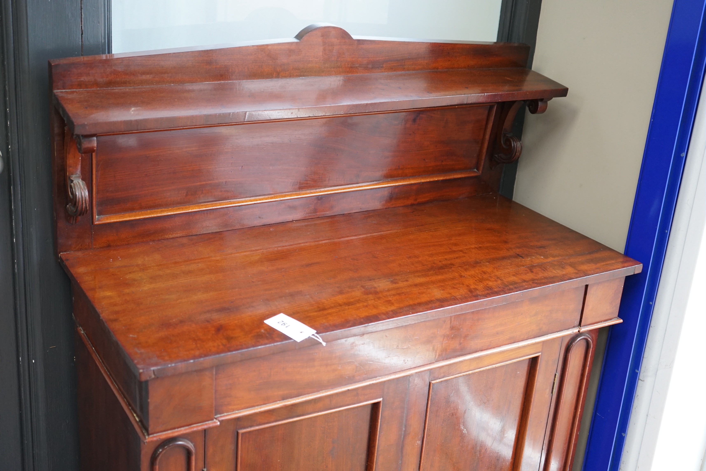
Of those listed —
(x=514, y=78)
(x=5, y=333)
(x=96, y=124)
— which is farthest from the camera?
(x=514, y=78)

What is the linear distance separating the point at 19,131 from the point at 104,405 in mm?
627

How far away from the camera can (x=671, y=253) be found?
5.69 ft

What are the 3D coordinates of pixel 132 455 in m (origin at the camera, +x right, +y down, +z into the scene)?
(-0.44, 0.43, 1.36)

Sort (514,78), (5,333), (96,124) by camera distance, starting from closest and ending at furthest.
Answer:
(96,124)
(5,333)
(514,78)

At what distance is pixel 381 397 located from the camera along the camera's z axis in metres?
1.52

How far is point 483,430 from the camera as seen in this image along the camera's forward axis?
1.75 metres

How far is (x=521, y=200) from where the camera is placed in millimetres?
2168

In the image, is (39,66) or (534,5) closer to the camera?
(39,66)

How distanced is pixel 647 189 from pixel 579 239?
225mm

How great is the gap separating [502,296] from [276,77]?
744 millimetres

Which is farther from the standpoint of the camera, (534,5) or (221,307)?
(534,5)

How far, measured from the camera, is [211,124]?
4.73 feet

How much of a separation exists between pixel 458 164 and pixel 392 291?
0.67 metres

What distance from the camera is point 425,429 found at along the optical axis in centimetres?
163

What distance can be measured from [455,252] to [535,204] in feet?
1.72

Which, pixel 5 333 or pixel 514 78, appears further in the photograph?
pixel 514 78

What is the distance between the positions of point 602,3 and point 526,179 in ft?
1.81

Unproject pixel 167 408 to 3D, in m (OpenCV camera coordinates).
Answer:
(-0.34, 0.31, 1.24)

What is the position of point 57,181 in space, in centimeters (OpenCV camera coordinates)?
(-65, -12, 150)

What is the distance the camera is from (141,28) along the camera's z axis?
5.04 feet

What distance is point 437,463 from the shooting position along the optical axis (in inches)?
66.6

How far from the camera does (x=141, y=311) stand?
1340mm
